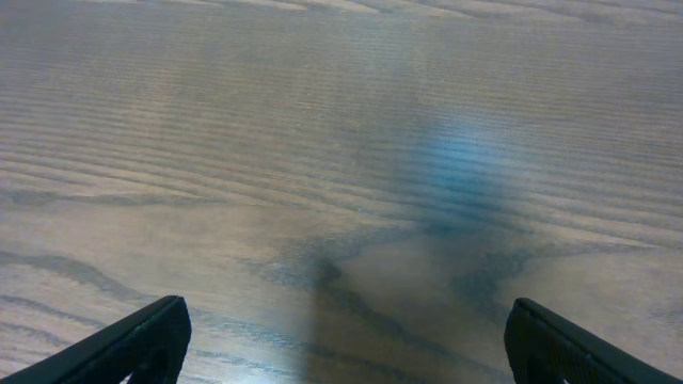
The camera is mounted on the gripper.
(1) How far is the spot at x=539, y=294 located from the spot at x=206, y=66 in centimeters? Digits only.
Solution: 27.2
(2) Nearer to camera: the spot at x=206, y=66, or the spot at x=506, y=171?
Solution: spot at x=506, y=171
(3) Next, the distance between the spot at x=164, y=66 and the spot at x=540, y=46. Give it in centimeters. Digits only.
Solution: 28.6
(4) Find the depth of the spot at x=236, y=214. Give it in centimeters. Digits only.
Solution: 21.1
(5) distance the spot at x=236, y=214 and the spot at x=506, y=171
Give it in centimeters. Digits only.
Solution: 16.8
